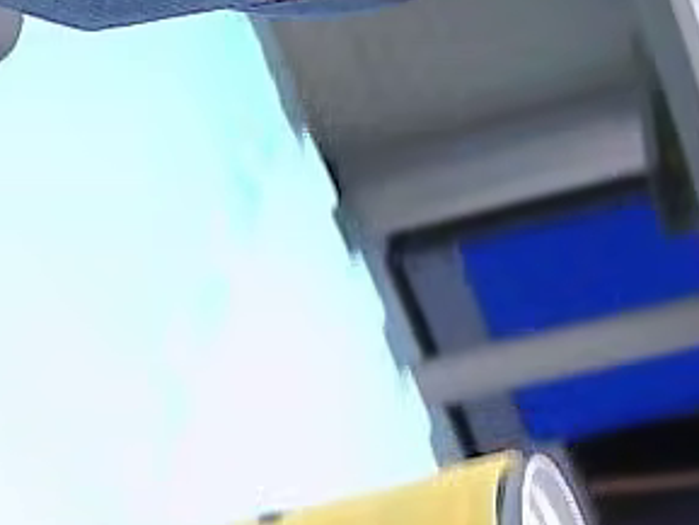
In terms of distance to the camera, between pixel x=697, y=446 and pixel x=477, y=211 the larger belongs to pixel x=697, y=446.
The estimated depth of pixel x=545, y=61 from the camera is 8 ft.
